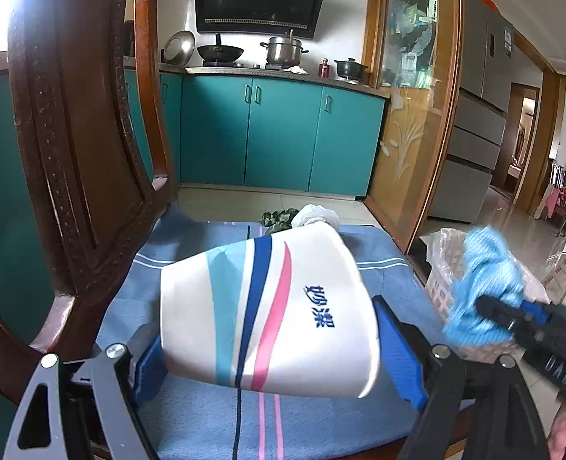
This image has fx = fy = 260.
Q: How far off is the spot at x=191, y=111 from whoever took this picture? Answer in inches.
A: 53.8 in
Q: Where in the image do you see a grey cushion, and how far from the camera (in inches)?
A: Not in the image
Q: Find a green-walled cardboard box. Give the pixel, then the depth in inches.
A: Not in this picture
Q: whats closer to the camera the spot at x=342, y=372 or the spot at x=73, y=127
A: The spot at x=342, y=372
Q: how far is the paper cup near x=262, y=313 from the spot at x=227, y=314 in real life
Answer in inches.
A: 0.5 in
